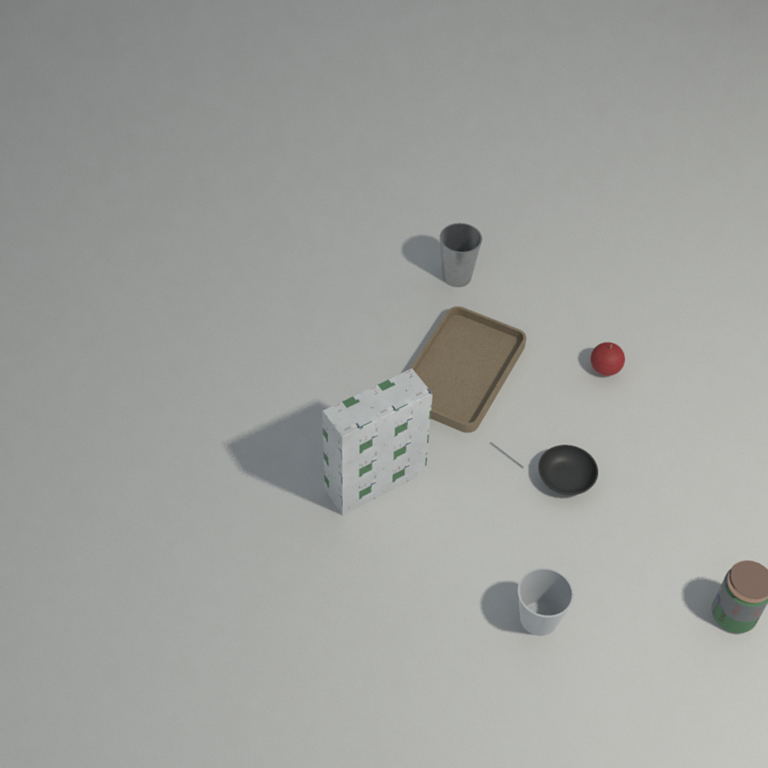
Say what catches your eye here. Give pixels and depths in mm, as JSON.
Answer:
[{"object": "cup", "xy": [544, 600], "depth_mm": 1914}, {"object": "tray", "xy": [467, 365], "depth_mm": 2214}]

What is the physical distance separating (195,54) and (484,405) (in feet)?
3.836

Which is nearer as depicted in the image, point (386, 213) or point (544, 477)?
point (544, 477)

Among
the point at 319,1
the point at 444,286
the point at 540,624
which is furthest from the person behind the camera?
the point at 319,1

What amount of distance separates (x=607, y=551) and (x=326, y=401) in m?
0.548

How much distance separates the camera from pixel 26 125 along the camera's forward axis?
2603mm

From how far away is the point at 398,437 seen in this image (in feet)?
6.352

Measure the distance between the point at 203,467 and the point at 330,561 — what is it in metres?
0.281

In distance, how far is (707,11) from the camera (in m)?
2.909

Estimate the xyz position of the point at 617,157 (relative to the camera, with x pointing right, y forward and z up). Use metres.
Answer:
(0.490, 2.578, 0.474)

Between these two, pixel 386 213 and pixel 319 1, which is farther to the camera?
pixel 319 1

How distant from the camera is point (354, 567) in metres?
1.955

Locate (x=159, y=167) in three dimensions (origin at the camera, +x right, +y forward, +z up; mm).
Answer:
(-462, 2531, 446)

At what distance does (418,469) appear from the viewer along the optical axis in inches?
80.64

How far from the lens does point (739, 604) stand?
71.97 inches

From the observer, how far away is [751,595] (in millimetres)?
1814

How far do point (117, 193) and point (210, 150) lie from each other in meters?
0.221

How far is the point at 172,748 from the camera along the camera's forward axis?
1.764 meters
